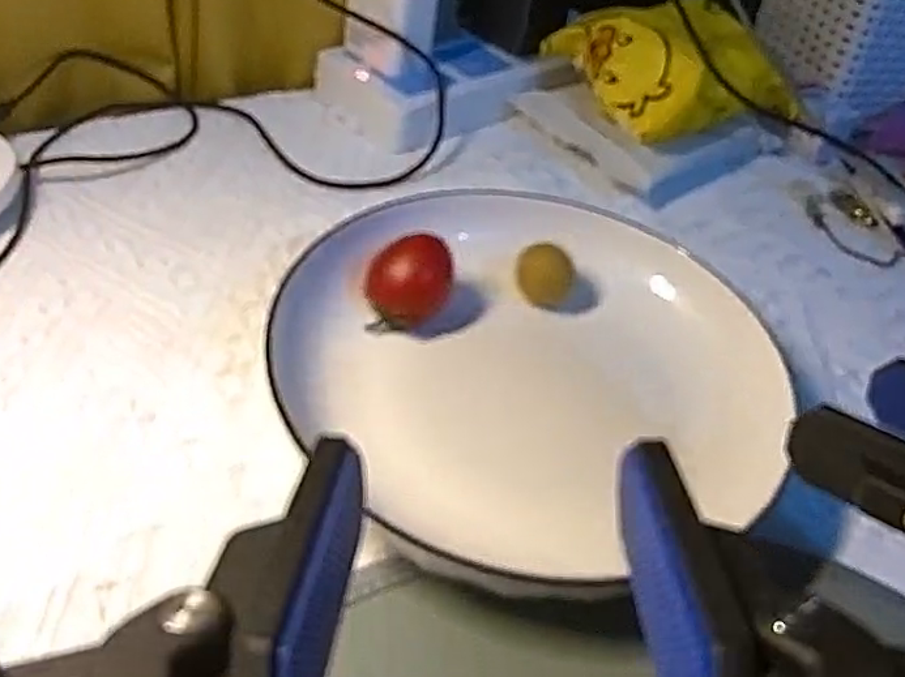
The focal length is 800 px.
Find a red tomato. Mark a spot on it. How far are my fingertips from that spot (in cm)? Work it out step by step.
Where the fingertips would meet: at (482, 473), depth ≈ 13.1 cm
Red tomato: at (413, 273), depth ≈ 27.9 cm
Forward = object depth - fingertip depth = 27.9 - 13.1 = 14.8 cm
Right of the fingertips ≈ -2.4 cm
Down from the fingertips ≈ -3.2 cm
Distance = √(forward² + right² + down²) = √(14.8² + (-2.4)² + (-3.2)²) = 15.3 cm
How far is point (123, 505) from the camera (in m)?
0.214
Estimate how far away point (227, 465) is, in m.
0.234
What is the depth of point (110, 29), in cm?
34.9
